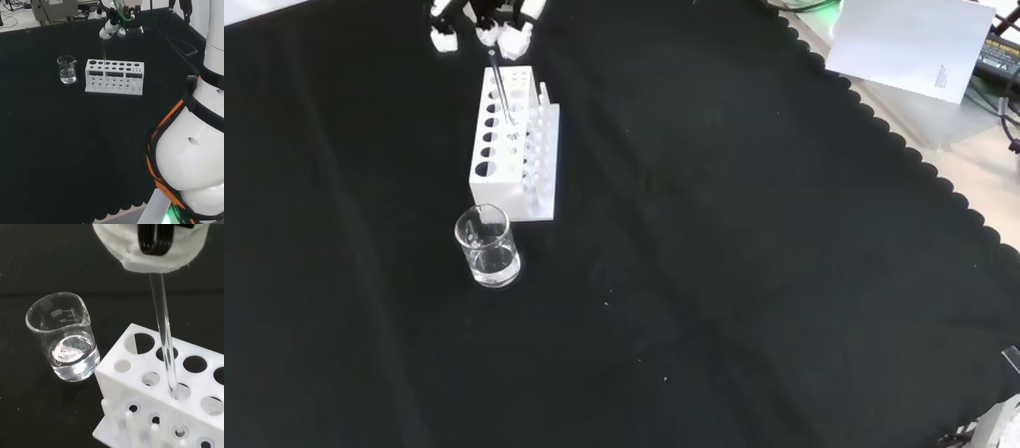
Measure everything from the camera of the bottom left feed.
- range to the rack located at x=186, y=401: 23.7 centimeters.
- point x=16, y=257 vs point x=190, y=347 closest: Point x=190, y=347.
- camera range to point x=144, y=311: 45.0 centimeters.
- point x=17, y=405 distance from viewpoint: 37.2 centimeters.
